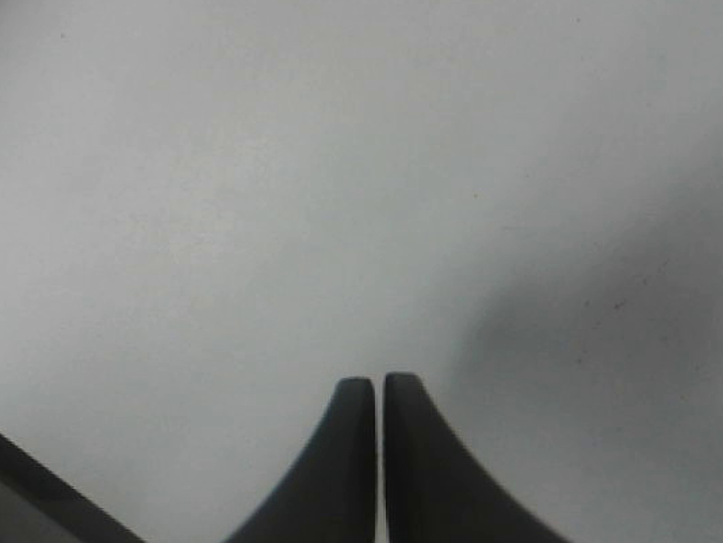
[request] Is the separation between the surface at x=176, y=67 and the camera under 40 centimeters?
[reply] Yes.
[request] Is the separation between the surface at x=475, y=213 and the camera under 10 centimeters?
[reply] No.
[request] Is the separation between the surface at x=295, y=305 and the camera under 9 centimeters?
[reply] No.
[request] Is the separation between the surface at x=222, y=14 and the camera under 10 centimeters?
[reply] No.
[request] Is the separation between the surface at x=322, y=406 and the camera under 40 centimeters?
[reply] Yes.
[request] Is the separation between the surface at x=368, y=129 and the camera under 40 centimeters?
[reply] Yes.
